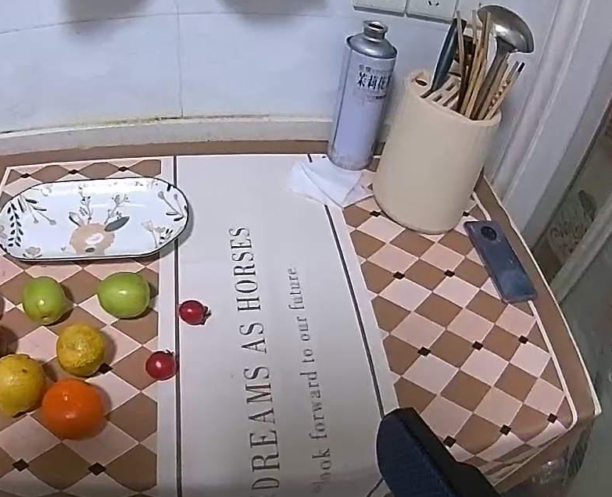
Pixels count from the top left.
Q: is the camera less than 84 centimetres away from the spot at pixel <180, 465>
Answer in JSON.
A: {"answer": true}
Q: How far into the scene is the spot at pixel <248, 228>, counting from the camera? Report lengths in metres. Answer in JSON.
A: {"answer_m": 0.682}
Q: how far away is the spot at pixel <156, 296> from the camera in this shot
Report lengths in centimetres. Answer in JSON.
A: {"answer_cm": 57.8}
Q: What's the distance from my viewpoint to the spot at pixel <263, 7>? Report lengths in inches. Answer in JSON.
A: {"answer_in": 26.1}
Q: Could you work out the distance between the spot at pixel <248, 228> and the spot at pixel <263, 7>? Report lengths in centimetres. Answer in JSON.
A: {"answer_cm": 33.6}
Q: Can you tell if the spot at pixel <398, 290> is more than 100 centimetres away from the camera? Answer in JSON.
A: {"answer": false}
